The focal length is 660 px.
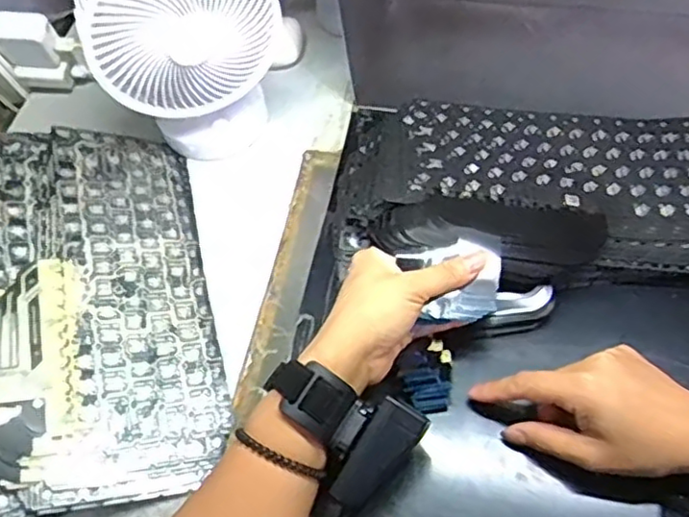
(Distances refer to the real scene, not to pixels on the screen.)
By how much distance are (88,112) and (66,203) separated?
204mm

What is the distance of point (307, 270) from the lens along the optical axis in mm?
543

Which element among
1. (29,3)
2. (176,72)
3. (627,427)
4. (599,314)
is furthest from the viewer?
(29,3)

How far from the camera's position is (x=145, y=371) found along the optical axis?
0.48 meters

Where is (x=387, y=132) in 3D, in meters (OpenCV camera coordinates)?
(0.035, -0.102, 0.528)

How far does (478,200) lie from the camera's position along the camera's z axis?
47.2 cm

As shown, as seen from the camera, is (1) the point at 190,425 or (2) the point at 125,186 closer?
(1) the point at 190,425

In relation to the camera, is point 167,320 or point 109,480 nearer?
point 109,480

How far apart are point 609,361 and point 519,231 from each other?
0.402 feet

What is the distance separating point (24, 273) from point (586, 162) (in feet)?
1.41

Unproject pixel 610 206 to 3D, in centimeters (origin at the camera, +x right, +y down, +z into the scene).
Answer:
(20.0, -3.9, 48.4)

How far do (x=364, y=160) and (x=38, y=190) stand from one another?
0.26 meters

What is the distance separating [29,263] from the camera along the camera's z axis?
0.49 meters

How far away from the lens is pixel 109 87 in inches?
20.33

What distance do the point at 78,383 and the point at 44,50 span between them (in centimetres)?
33.9

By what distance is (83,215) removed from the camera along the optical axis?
532 mm

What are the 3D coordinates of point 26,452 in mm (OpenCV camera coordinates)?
(-200, 122, 426)

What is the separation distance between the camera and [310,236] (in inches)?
22.12

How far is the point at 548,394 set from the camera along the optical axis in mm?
400

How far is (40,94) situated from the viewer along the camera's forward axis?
26.87 inches

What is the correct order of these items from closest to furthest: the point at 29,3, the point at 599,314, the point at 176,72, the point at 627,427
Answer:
1. the point at 627,427
2. the point at 599,314
3. the point at 176,72
4. the point at 29,3

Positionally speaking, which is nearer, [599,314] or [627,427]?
[627,427]

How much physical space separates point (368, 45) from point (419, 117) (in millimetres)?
217
